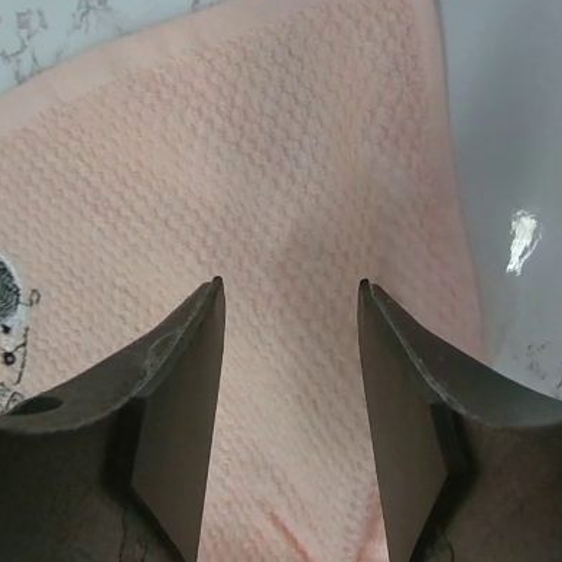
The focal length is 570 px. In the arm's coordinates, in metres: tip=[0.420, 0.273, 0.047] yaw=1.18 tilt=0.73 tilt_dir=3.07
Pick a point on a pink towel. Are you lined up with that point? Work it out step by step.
Pink towel: pixel (256, 142)
Where the gripper would land, going straight down: (317, 267)
Error right in the image ~ -0.019 m
Error up in the image ~ 0.039 m
Image right, in the arm's axes = (cos(yaw), sin(yaw)) = (cos(1.18), sin(1.18)) = (0.381, 0.925)
Image up, in the arm's axes = (-sin(yaw), cos(yaw)) = (-0.925, 0.381)
Move = error right * image right + error up * image up = -0.019 * (0.381, 0.925) + 0.039 * (-0.925, 0.381) = (-0.043, -0.003) m
Target = tip + move = (0.420, 0.273) + (-0.043, -0.003) = (0.377, 0.270) m
Distance to move = sqrt((-0.043)**2 + (-0.003)**2) = 0.043 m
Lined up (within 0.02 m)? 0.043 >= 0.02, so no
